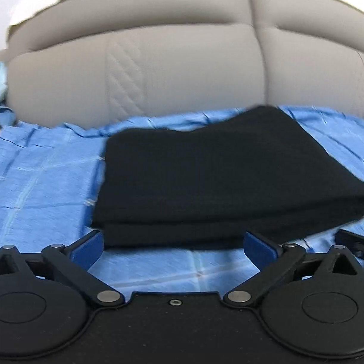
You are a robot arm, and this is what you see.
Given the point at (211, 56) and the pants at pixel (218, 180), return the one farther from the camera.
The point at (211, 56)
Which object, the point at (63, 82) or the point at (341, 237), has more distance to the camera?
The point at (63, 82)
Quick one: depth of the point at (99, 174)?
31.4 centimetres
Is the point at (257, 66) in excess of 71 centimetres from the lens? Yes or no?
No
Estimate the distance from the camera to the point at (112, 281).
16.6 centimetres
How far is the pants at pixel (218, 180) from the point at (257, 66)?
44.2 centimetres
